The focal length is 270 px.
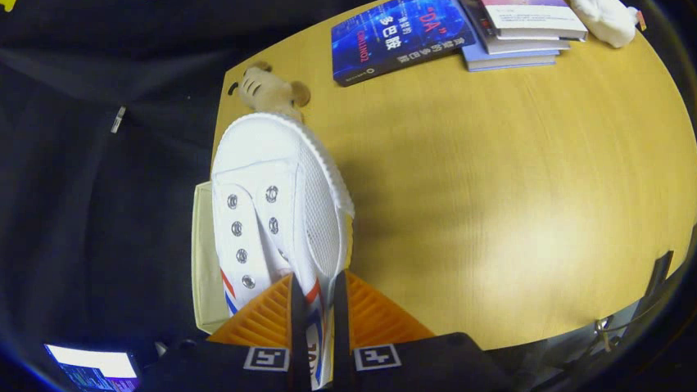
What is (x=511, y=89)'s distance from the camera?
32.8 centimetres

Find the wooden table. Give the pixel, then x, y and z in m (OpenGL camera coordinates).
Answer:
(511, 192), at (0.224, -0.001, -0.321)

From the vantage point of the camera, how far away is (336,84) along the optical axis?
1.616 feet

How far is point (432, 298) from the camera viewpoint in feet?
1.15

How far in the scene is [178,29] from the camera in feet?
1.77

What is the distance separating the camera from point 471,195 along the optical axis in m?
0.35

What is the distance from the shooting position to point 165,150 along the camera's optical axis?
93.6 cm

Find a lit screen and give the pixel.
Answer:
(97, 372)

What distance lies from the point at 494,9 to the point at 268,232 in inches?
17.38

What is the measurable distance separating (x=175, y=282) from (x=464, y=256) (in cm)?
105.4

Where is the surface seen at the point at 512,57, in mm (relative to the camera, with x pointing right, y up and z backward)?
(261, 230, -302)

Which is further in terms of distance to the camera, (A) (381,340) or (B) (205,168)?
(B) (205,168)

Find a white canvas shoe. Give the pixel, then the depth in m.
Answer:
(273, 209), 0.138 m

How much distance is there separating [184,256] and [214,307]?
2.361 ft

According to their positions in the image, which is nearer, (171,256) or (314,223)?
(314,223)

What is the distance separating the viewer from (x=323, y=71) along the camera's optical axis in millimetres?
517

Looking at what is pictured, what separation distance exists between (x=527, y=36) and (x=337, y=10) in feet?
1.78

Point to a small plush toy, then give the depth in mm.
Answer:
(269, 90), 496 mm

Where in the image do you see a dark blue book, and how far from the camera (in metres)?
(400, 33), 0.371 metres

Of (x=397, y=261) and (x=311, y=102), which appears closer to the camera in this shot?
(x=397, y=261)

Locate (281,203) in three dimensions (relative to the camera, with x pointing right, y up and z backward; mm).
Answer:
(-35, -5, -136)

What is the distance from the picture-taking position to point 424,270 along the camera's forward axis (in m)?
0.36
